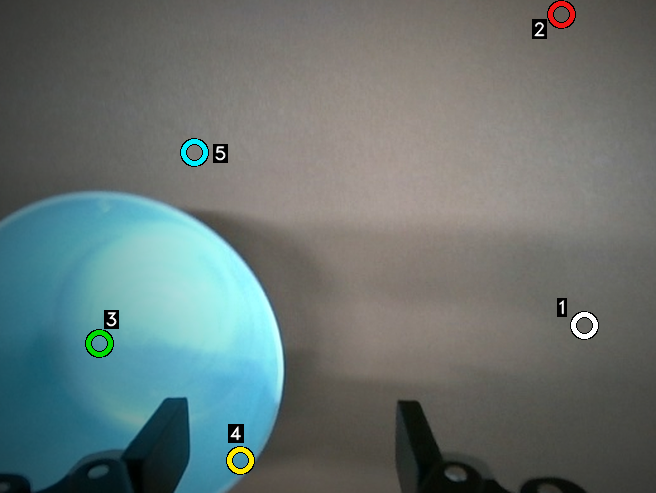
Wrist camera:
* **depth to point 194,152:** 201 mm
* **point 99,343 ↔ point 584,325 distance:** 206 mm
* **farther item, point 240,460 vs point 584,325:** point 584,325
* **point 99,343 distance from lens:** 202 mm
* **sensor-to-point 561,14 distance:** 195 mm
